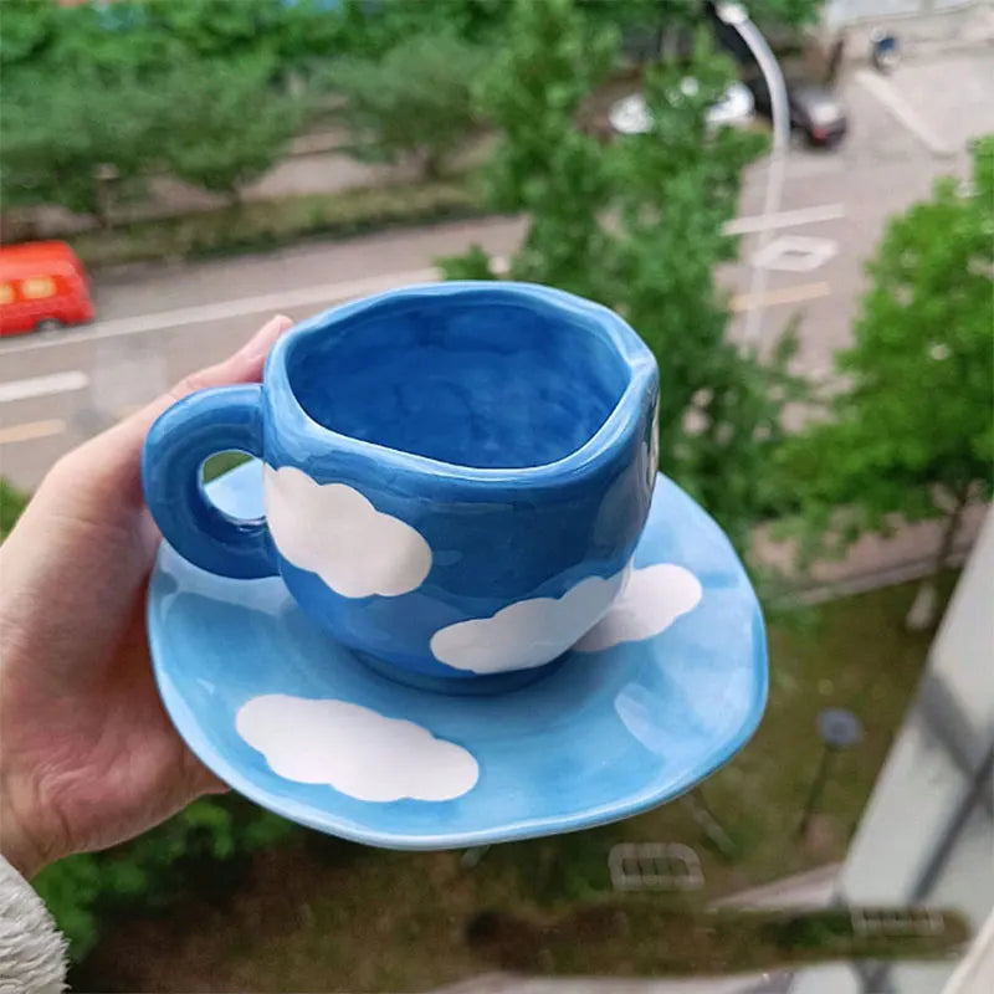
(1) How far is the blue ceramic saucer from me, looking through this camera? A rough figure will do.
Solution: 16 inches.
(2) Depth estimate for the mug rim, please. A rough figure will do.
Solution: 15 inches.
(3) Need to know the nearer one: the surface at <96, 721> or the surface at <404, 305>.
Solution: The surface at <404, 305>.
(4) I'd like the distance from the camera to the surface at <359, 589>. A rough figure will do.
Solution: 15 inches.
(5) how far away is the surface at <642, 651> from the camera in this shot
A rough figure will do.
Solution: 17 inches.
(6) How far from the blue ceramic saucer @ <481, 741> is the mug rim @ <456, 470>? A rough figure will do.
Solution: 3 inches.
